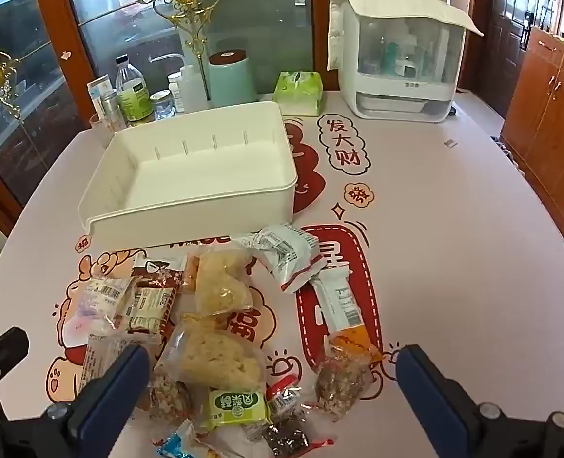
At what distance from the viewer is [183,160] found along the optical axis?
55.2 centimetres

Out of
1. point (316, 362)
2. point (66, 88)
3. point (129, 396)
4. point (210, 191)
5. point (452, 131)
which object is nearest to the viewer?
point (129, 396)

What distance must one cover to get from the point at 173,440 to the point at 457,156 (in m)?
0.674

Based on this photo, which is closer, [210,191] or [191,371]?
[191,371]

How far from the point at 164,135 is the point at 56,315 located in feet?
1.232

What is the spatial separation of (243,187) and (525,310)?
486 mm

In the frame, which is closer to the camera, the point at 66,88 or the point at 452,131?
the point at 452,131

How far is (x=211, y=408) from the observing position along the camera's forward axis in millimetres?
256

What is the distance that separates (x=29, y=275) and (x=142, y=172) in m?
0.304

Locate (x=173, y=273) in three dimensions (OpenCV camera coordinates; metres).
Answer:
(-0.143, 0.057, 0.372)

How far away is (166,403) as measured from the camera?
0.245 meters

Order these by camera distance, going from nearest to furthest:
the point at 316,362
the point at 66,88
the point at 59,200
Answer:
the point at 316,362 → the point at 59,200 → the point at 66,88

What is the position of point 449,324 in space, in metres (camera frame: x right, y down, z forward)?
(0.210, 0.113, 0.316)

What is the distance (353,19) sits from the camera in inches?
17.87

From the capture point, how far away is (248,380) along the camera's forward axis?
25.6cm

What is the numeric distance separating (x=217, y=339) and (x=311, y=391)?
4.46 inches

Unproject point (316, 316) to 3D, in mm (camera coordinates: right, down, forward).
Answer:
(41, 102, 336)

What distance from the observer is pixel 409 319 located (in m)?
0.326

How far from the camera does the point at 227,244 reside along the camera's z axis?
41.4cm

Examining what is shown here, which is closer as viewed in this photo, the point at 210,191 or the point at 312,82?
the point at 210,191

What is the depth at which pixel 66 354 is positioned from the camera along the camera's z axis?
12.02 inches

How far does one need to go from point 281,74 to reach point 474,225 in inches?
21.74

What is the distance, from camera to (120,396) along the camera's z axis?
0.076 metres
